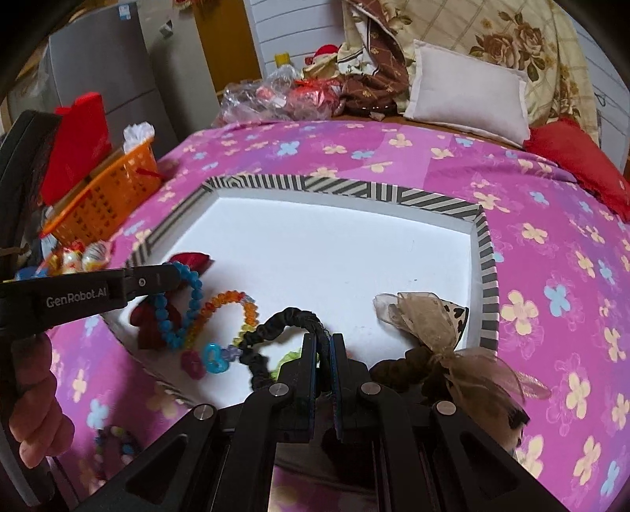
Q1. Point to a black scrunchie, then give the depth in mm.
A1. (x=272, y=335), 152mm

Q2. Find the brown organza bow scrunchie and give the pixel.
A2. (x=428, y=327)

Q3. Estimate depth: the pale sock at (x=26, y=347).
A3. I can't spot any pale sock.

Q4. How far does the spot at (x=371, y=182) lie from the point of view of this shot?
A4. 211mm

